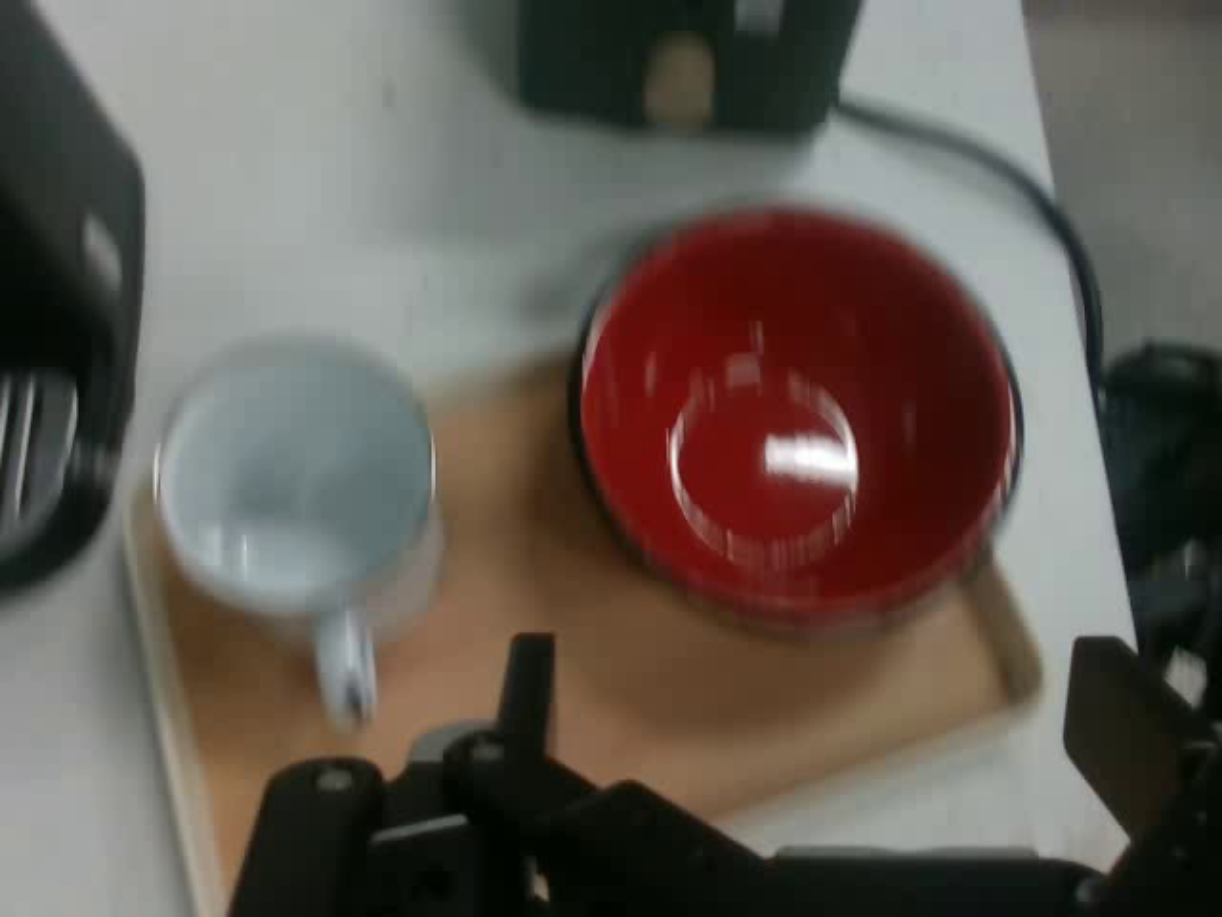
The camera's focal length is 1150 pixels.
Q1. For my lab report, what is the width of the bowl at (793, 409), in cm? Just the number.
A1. 15.0

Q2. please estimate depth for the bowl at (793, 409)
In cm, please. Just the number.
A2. 45.6

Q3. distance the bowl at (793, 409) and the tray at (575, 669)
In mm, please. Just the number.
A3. 133

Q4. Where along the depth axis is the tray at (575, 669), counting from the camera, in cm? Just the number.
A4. 42.5

